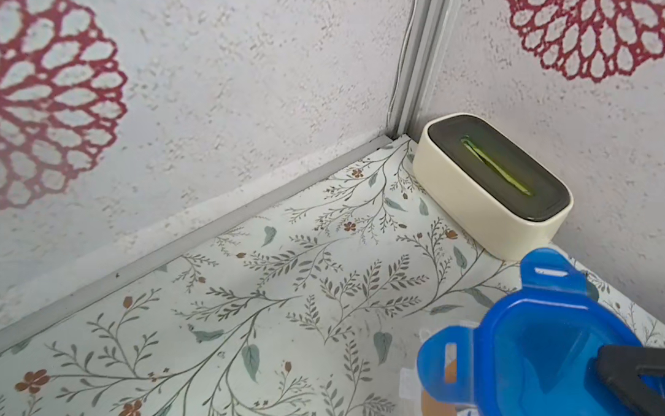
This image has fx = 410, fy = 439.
Can you tell how far the lid at pixel (541, 377) is from the camera?
16.4 cm

Please compute the straight-line distance between the surface at (253, 178) and the lid at pixel (541, 377).
40.9 cm

What's the spatial distance between the surface at (149, 130) and the surface at (261, 248)?
14.6 cm

What's the camera's distance to the surface at (253, 178)?
51.7 cm

does the surface at (149, 130) sit further than 20 cm away from the lens
yes

